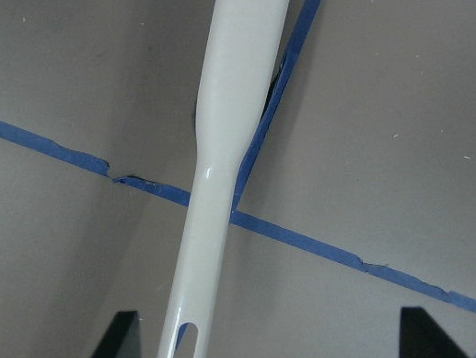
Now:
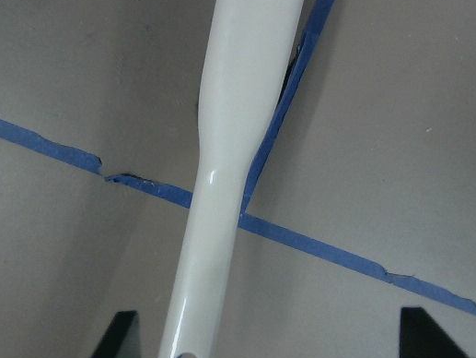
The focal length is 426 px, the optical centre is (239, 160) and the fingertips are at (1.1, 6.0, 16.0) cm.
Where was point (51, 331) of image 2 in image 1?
[61, 319]
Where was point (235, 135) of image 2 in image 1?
[227, 138]
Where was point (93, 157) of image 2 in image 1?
[102, 161]
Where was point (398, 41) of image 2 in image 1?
[366, 59]
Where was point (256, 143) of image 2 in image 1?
[246, 144]
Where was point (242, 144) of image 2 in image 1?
[234, 146]
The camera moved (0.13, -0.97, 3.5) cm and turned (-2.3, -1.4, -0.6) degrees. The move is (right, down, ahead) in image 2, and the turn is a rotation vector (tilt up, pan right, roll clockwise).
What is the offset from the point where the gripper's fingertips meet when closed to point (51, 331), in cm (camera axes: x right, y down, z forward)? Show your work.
In image 1: (61, 319)
Lens distortion: small
With the camera's turn undone = (61, 319) rotated by (2.3, 1.4, 0.6) degrees = (74, 297)
Shift in y = 297 - 331 = -34 px
Pixels from centre = 297 - 160 = 137 px
Depth = (focal length × move down - pixels from centre × move ahead) / shift = (426 × (-0.97) - 137 × 3.5) / (-34) = (-413.22 - 479.5) / (-34) = -892.72 / (-34) = 26.3 cm
Right of the camera = (x - centre x) × depth / focal length = (51 - 239) × 26.3 / 426 = -11.6 cm
Down from the camera = (y - centre y) × depth / focal length = (331 - 160) × 26.3 / 426 = 10.6 cm
Offset = (right, down, depth) - fingertips = (-11.6, 10.6, 26.3) - (1.1, 6.0, 16.0) = (-12.7, 4.6, 10.3) cm
Between the fingers? no
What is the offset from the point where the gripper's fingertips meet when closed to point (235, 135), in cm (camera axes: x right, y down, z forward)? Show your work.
In image 1: (227, 138)
Lens distortion: small
With the camera's turn undone = (227, 138) rotated by (2.3, 1.4, 0.6) degrees = (238, 121)
Shift in y = 121 - 135 = -14 px
Pixels from centre = 121 - 160 = -39 px
Depth = (focal length × move down - pixels from centre × move ahead) / shift = (426 × (-0.97) - (-39) × 3.5) / (-14) = (-413.22 - (-136.5)) / (-14) = -276.72 / (-14) = 19.8 cm
Right of the camera = (x - centre x) × depth / focal length = (235 - 239) × 19.8 / 426 = -0.2 cm
Down from the camera = (y - centre y) × depth / focal length = (135 - 160) × 19.8 / 426 = -1.2 cm
Offset = (right, down, depth) - fingertips = (-0.2, -1.2, 19.8) - (1.1, 6.0, 16.0) = (-1.3, -7.2, 3.8) cm
Between the fingers? no
